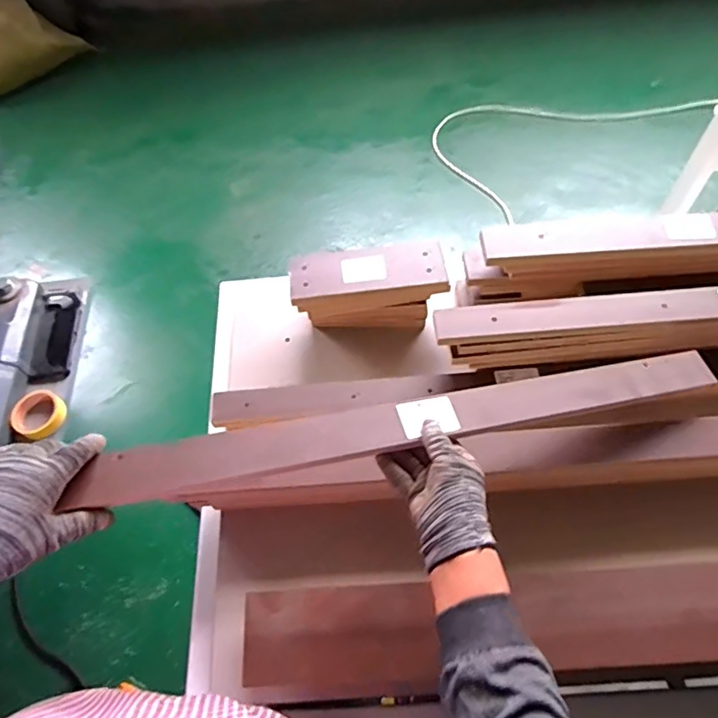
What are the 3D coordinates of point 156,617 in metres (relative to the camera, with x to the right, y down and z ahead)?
(-0.524, 0.672, 1.417)

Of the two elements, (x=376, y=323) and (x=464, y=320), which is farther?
(x=376, y=323)

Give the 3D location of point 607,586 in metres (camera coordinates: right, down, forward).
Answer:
(0.282, 0.258, 0.633)

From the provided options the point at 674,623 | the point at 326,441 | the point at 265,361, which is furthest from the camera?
the point at 265,361

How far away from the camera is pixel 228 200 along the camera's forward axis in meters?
2.203

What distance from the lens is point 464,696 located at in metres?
0.417

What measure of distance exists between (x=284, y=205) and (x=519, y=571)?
1.773 m

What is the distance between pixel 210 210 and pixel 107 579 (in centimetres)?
137.6

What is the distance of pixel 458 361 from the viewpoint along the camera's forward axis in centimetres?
77.8

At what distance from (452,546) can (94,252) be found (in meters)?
1.984

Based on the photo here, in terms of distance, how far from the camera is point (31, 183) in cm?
230.1

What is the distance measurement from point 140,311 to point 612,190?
1.851 meters

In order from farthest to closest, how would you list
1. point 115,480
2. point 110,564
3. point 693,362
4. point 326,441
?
point 110,564
point 693,362
point 326,441
point 115,480

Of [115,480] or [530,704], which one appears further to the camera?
[115,480]

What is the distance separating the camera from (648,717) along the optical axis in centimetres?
66.4

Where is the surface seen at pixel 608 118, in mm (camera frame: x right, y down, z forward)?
(1113, -1073, 2542)

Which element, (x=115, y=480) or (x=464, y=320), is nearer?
(x=115, y=480)

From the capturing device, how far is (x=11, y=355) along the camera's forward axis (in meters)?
1.077

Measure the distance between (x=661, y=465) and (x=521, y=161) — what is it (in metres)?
1.900

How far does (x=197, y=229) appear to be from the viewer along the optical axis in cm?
213.3

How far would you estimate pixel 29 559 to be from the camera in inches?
17.01

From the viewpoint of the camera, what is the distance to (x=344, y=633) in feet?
2.039

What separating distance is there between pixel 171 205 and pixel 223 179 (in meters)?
0.233
